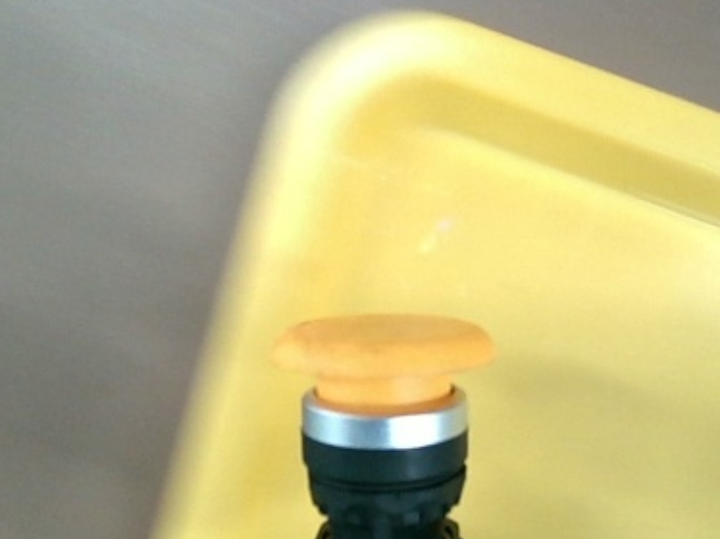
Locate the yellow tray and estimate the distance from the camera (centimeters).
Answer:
(694,424), 21.3 centimeters

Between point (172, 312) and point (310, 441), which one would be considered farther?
point (172, 312)

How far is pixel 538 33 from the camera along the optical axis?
8.27 inches

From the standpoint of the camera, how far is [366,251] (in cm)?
22.0

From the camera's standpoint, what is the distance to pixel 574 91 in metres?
0.19

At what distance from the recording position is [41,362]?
0.24m

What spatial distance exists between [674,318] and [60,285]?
0.604 ft

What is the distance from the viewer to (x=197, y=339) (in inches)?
9.13

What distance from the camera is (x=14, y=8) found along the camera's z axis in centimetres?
22.8

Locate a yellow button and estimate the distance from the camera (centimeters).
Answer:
(382, 441), 12.3 centimeters

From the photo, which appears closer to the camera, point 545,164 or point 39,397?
point 545,164

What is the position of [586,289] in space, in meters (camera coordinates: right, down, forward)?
(0.067, 0.006, 0.214)

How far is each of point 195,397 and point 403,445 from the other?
0.12 metres

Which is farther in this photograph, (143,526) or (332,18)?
(143,526)

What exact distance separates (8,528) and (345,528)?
6.61 inches

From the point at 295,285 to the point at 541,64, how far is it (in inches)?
3.35

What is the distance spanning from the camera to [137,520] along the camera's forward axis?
9.49 inches

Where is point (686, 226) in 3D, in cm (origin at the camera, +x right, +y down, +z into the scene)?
(9.4, -1.3, 20.8)

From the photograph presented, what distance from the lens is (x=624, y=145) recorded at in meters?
0.19
